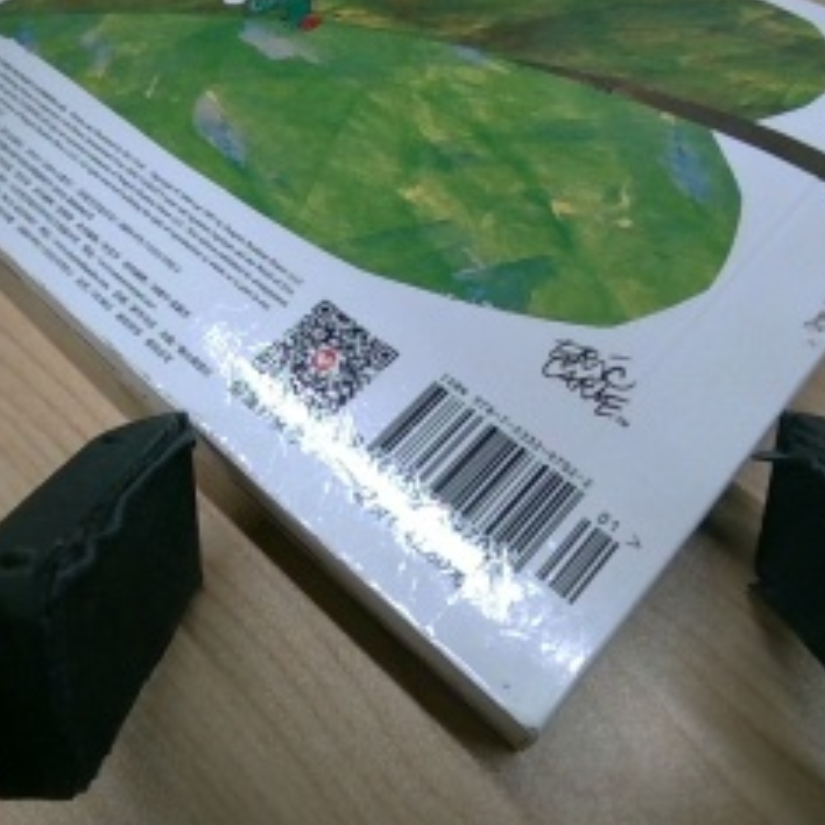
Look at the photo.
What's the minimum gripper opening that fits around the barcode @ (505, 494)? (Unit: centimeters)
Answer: 1.1 centimetres.
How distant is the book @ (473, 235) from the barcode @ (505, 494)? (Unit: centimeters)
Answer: 3.7 centimetres.
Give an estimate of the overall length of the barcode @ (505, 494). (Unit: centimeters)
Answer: 2.2 centimetres.
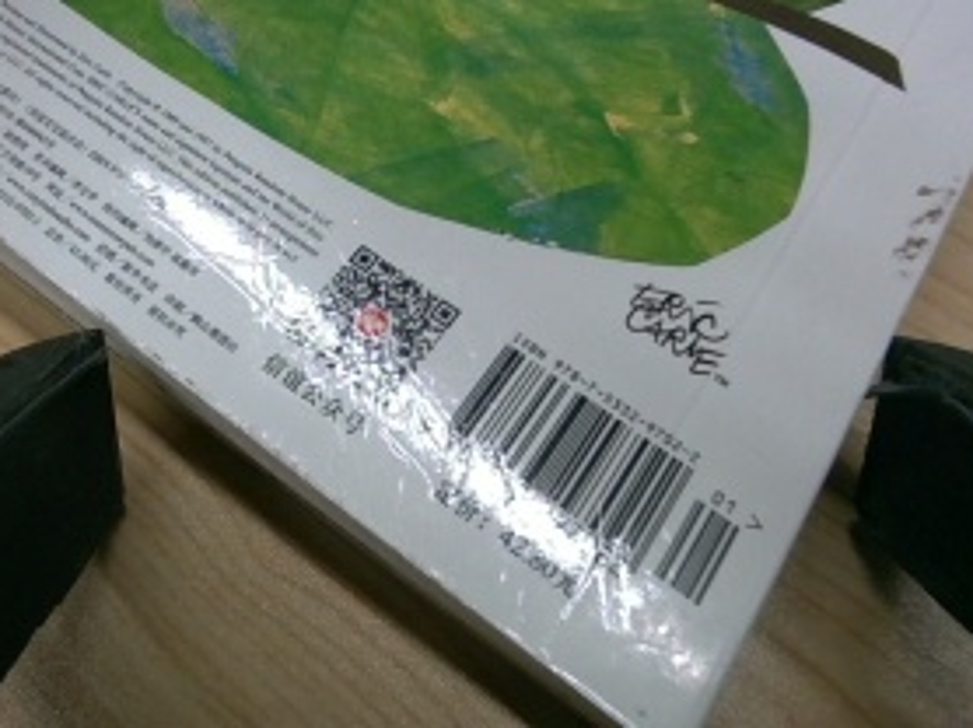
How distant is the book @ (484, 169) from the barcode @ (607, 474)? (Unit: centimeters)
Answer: 4.2 centimetres.
